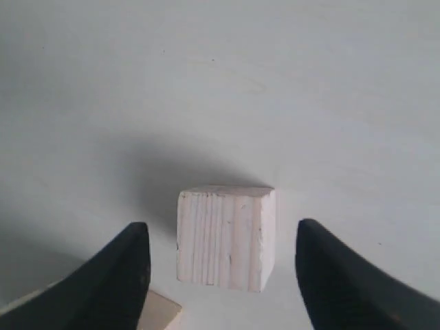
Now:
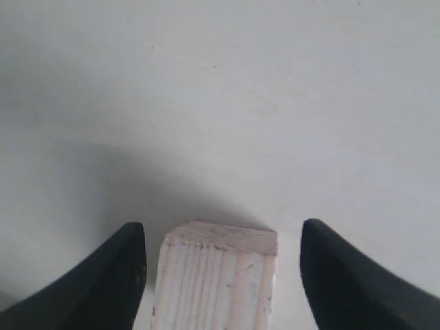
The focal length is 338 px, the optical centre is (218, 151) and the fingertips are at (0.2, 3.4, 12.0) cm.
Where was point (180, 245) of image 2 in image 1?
[192, 196]
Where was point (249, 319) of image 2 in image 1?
[247, 246]
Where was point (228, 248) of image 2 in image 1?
[226, 194]
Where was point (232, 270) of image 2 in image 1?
[230, 210]
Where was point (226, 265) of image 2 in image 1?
[225, 207]
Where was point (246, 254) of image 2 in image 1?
[240, 197]
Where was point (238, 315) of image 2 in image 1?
[238, 243]
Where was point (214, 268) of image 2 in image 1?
[217, 210]
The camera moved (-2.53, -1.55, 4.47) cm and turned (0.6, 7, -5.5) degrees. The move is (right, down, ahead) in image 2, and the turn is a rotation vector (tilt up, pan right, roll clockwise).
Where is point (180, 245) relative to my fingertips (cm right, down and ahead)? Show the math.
Match in image 1: (192, 196)
Lens distortion: small
With the camera's turn undone = (192, 196) rotated by (-0.6, -7, 5.5) degrees = (145, 196)
Disparity in y = 196 - 245 = -49 px
Pixels from centre = 196 - 151 = 45 px
Depth = (focal length * move down - pixels from centre * move ahead) / disparity = (338 * (-1.55) - 45 * 4.47) / (-49) = (-523.9 - 201.15) / (-49) = -725.05 / (-49) = 14.8 cm
Right of the camera = (x - centre x) * depth / focal length = (180 - 218) * 14.8 / 338 = -1.7 cm
Down from the camera = (y - centre y) * depth / focal length = (245 - 151) * 14.8 / 338 = 4.1 cm
Offset = (right, down, depth) - fingertips = (-1.7, 4.1, 14.8) - (0.2, 3.4, 12.0) = (-1.9, 0.7, 2.8) cm
Between the fingers? no
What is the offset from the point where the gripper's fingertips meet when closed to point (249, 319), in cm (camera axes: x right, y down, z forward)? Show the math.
Match in image 1: (247, 246)
Lens distortion: small
With the camera's turn undone = (247, 246) rotated by (-0.6, -7, 5.5) degrees = (196, 250)
Disparity in y = 250 - 319 = -69 px
Pixels from centre = 250 - 151 = 99 px
Depth = (focal length * move down - pixels from centre * move ahead) / disparity = (338 * (-1.55) - 99 * 4.47) / (-69) = (-523.9 - 442.53) / (-69) = -966.43 / (-69) = 14.0 cm
Right of the camera = (x - centre x) * depth / focal length = (249 - 218) * 14.0 / 338 = 1.3 cm
Down from the camera = (y - centre y) * depth / focal length = (319 - 151) * 14.0 / 338 = 7.0 cm
Offset = (right, down, depth) - fingertips = (1.3, 7.0, 14.0) - (0.2, 3.4, 12.0) = (1.1, 3.6, 2.0) cm
Between the fingers? no
